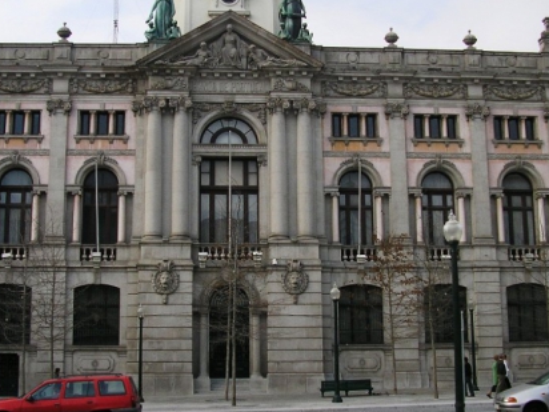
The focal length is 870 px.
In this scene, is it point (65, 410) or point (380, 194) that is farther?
point (380, 194)

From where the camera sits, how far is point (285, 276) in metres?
44.2

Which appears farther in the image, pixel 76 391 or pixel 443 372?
pixel 443 372

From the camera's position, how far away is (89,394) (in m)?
26.5

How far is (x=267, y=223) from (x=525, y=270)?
14210mm

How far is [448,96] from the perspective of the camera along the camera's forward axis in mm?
48336

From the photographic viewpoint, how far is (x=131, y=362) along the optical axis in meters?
43.3

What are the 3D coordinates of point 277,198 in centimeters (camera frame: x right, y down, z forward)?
(17, -42, 4513)

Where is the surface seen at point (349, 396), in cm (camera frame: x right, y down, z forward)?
(354, 898, 4130)

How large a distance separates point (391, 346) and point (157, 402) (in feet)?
41.3

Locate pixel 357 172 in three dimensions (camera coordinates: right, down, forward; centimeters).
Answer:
(451, -181, 4728)

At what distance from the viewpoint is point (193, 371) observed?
44.0 meters

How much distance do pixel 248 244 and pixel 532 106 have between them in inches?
704

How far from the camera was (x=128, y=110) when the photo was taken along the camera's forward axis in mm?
46430

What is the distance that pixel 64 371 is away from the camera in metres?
43.7

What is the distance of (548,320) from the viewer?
47.3 metres

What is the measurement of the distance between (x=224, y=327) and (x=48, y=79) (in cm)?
1636

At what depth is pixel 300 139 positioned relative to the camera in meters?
46.0

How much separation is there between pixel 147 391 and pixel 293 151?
14446 millimetres

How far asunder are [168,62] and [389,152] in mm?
12874
